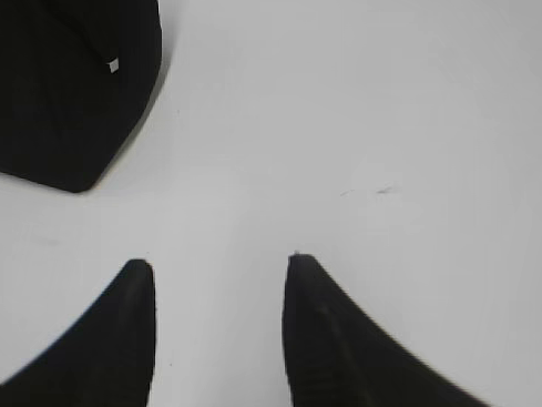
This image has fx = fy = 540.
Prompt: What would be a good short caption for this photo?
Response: Gripper over a pale, mostly bare surface

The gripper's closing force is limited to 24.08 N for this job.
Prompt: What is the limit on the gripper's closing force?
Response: The closing force is limited to 24.08 N.

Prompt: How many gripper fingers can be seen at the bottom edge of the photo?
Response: Two gripper fingers can be seen.

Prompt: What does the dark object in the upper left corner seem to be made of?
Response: It seems to be made of black fabric or a matte plastic.

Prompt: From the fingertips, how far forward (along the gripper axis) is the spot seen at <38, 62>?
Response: 0.220 metres.

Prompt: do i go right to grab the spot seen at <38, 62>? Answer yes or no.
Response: No.

